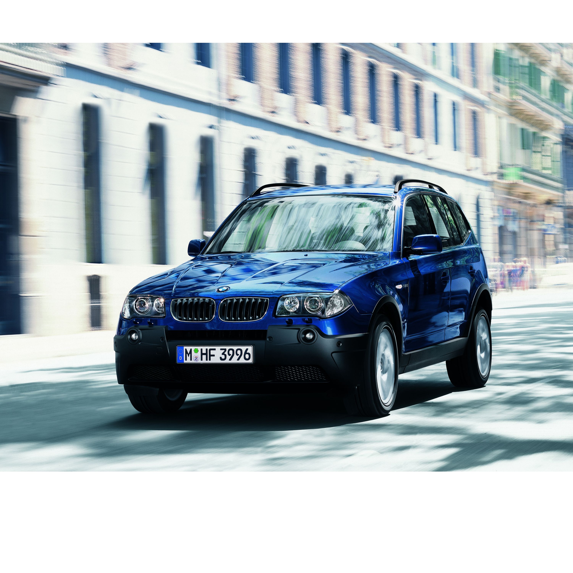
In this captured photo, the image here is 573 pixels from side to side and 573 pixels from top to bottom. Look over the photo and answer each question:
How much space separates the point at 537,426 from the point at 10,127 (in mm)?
13141

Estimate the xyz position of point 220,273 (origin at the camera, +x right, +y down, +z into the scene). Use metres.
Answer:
(-0.49, -0.10, 7.51)

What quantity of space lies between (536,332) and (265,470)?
1248 cm

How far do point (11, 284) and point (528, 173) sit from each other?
122ft

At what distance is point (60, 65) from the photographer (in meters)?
19.0

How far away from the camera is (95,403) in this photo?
30.4 feet

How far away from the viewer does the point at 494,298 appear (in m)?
34.4

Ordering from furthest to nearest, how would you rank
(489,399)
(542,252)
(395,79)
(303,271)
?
(542,252)
(395,79)
(489,399)
(303,271)

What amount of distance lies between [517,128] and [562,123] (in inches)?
369

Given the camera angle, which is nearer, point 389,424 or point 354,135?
point 389,424

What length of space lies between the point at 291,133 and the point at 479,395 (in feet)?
65.0

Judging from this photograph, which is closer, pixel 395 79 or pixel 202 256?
pixel 202 256

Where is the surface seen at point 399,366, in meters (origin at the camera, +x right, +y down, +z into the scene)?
(0.87, 0.61, 7.87)

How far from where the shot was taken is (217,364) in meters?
6.98

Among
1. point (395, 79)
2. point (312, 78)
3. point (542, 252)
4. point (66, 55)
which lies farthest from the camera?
point (542, 252)

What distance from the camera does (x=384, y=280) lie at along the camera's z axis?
7.56 metres

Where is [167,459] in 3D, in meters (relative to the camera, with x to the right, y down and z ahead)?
(-0.72, 1.04, 6.16)

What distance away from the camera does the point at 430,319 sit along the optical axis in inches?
335

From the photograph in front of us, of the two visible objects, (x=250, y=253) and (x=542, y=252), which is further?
(x=542, y=252)

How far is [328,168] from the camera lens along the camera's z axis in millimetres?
30797

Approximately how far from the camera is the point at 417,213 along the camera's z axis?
889 centimetres

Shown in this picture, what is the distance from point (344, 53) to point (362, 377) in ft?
85.3

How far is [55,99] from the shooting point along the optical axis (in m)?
19.0
